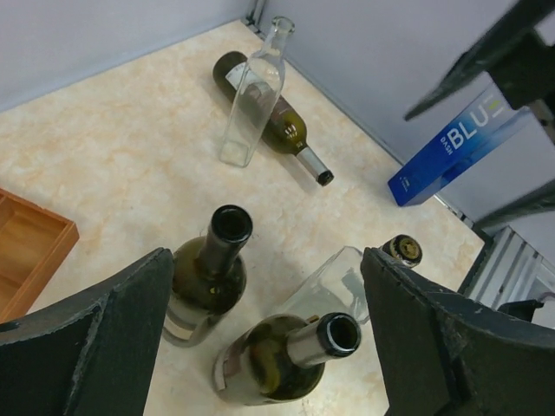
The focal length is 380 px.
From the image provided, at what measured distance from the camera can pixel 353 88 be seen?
836 mm

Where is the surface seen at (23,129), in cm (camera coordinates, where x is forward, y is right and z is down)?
(54.7, -38.2, -11.8)

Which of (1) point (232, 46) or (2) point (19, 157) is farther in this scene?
(1) point (232, 46)

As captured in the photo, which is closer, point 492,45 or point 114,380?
point 114,380

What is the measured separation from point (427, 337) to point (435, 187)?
62.9 cm

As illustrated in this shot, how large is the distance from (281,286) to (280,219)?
0.113 meters

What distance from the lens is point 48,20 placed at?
523 mm

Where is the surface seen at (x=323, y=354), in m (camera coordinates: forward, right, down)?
(0.246, 0.030, 0.096)

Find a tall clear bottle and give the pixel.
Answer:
(257,95)

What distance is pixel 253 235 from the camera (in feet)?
1.927

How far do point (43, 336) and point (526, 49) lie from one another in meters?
0.310

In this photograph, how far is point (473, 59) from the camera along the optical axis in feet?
0.811

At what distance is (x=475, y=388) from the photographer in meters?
0.071

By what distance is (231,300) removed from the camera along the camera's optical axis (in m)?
0.336

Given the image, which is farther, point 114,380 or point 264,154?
point 264,154

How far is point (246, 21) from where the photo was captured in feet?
2.879

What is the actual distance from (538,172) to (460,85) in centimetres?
55.3

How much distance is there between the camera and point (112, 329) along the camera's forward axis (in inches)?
3.56
